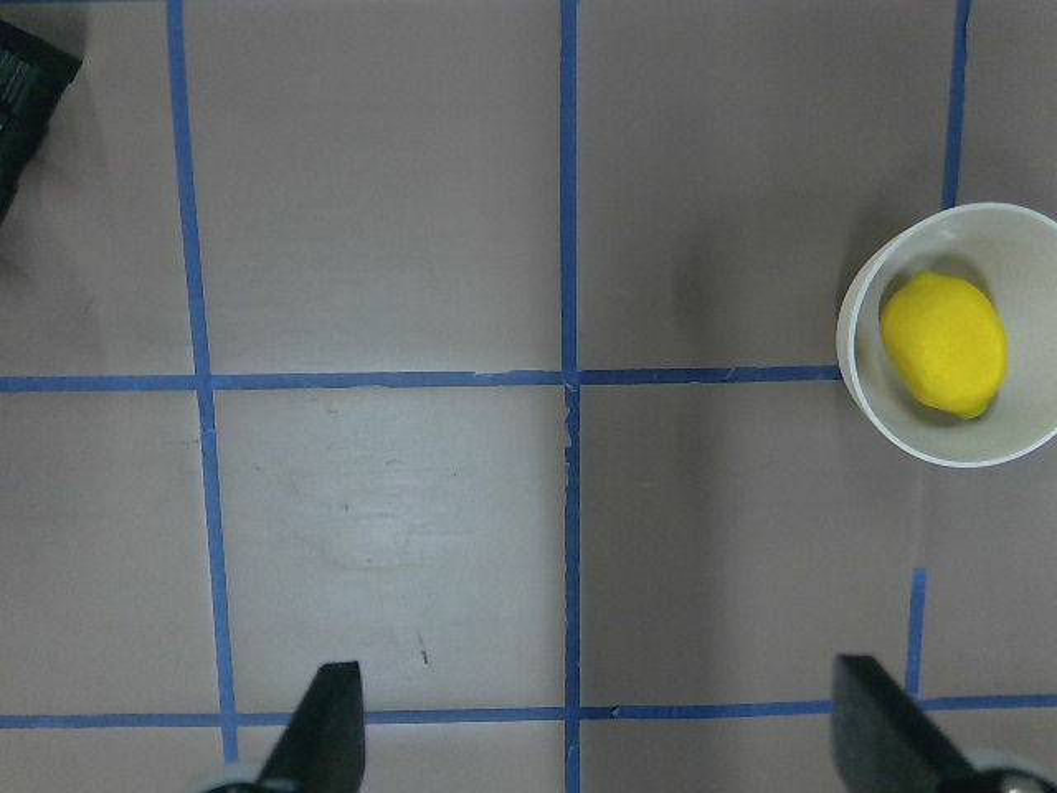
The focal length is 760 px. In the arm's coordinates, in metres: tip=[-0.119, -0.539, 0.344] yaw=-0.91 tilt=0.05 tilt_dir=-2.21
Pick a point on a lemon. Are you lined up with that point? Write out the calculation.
Lemon: at (942, 326)
Going straight down, the gripper lands at: (545, 406)
Error right in the picture ≈ 0.230 m
Error up in the picture ≈ 0.053 m
Picture right, in the arm's axes = (cos(yaw), sin(yaw)) = (cos(-0.91), sin(-0.91)) = (0.614, -0.790)
Picture up, in the arm's axes = (-sin(yaw), cos(yaw)) = (0.790, 0.614)
Move = error right × picture right + error up × picture up = 0.230 × (0.614, -0.790) + 0.053 × (0.790, 0.614) = (0.183, -0.149) m
Goal = tip + move = (-0.119, -0.539) + (0.183, -0.149) = (0.064, -0.688) m
Distance to move = √(0.183² + (-0.149)²) = 0.236 m
Lined up (within 0.02 m)? 0.236 ≥ 0.02, so no
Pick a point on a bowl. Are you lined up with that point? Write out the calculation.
Bowl: at (1000, 246)
Going straight down, the gripper lands at: (545, 406)
Error right in the picture ≈ 0.275 m
Error up in the picture ≈ 0.099 m
Picture right, in the arm's axes = (cos(yaw), sin(yaw)) = (cos(-0.91), sin(-0.91)) = (0.614, -0.790)
Picture up, in the arm's axes = (-sin(yaw), cos(yaw)) = (0.790, 0.614)
Move = error right × picture right + error up × picture up = 0.275 × (0.614, -0.790) + 0.099 × (0.790, 0.614) = (0.247, -0.156) m
Goal = tip + move = (-0.119, -0.539) + (0.247, -0.156) = (0.128, -0.695) m
Distance to move = √(0.247² + (-0.156)²) = 0.292 m
Lined up (within 0.02 m)? 0.292 ≥ 0.02, so no
